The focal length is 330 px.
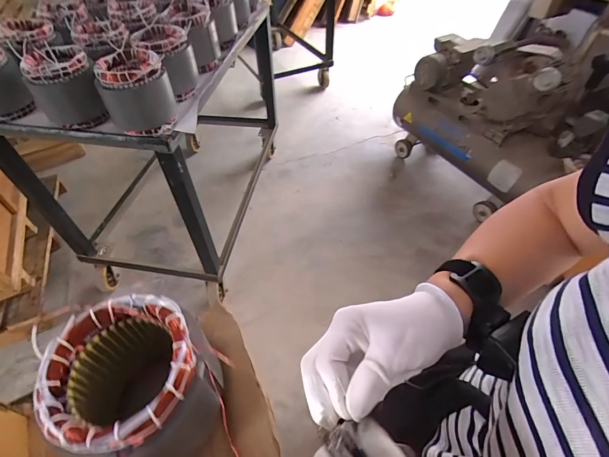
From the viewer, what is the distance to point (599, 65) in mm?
1654

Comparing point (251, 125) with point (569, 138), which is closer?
point (569, 138)

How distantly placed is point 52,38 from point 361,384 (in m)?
1.20

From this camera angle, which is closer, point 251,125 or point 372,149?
point 251,125

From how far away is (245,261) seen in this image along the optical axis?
162.7cm

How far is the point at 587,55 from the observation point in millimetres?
1572

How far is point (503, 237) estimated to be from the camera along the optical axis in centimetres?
31.7

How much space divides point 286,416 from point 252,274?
0.65 meters

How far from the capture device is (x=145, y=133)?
2.551ft

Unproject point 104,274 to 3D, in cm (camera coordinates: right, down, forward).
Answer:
(-88.5, 20.2, 141.6)

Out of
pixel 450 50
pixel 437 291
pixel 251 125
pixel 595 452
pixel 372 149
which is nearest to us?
pixel 595 452

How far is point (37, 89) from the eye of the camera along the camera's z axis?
72.5cm

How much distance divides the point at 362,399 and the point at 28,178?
123.5 centimetres

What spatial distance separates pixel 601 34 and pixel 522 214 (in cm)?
187.5

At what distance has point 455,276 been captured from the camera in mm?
286

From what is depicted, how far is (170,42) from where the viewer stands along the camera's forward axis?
0.80 metres

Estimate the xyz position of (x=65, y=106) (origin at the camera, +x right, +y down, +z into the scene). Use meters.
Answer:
(-0.585, -0.299, 0.766)

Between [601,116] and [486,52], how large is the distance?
554 millimetres

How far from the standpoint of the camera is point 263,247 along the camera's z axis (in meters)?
1.69

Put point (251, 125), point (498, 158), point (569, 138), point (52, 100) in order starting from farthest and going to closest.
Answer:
1. point (251, 125)
2. point (498, 158)
3. point (569, 138)
4. point (52, 100)

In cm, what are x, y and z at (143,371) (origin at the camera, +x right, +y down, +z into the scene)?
(-21.4, 19.0, 43.5)

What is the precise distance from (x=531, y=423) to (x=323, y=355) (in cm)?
13.5
